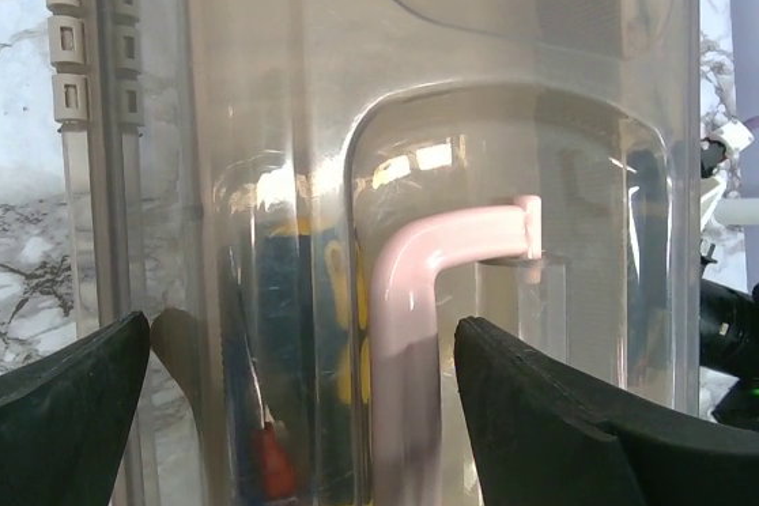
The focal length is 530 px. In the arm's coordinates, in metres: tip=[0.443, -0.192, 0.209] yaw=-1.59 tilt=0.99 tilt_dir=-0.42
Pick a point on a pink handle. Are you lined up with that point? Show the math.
Pink handle: at (434, 244)
Going straight down, the gripper lands at: (304, 330)
Offset right in the picture: about 0.022 m
Offset up in the picture: about 0.023 m
Picture right, in the arm's axes = (cos(yaw), sin(yaw)) = (cos(-1.59), sin(-1.59)) = (-0.019, -1.000)
Picture up, in the arm's axes = (-sin(yaw), cos(yaw)) = (1.000, -0.019)
Move = offset right * picture right + offset up * picture up = 0.022 * (-0.019, -1.000) + 0.023 * (1.000, -0.019) = (0.023, -0.022) m
Target = tip + move = (0.443, -0.192) + (0.023, -0.022) = (0.466, -0.214) m
Distance to move = sqrt(0.023^2 + (-0.022)^2) = 0.032 m
Lined up (within 0.02 m)? 0.032 >= 0.02, so no
